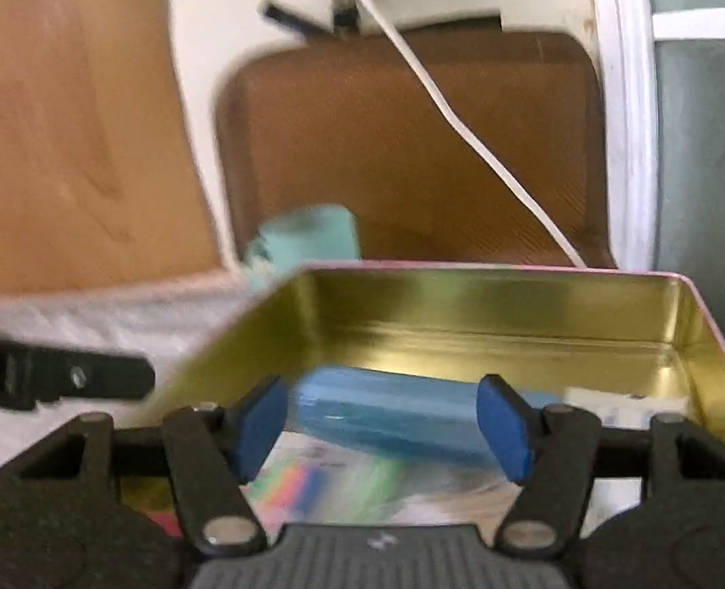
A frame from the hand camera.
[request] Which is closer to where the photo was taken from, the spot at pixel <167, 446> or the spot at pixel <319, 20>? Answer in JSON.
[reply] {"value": "spot at pixel <167, 446>"}
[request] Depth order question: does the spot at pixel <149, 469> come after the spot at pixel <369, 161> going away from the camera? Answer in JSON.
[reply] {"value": false}
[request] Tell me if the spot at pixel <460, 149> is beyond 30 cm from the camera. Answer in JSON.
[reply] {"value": true}
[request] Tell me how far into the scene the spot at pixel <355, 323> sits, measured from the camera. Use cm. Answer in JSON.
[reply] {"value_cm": 41}
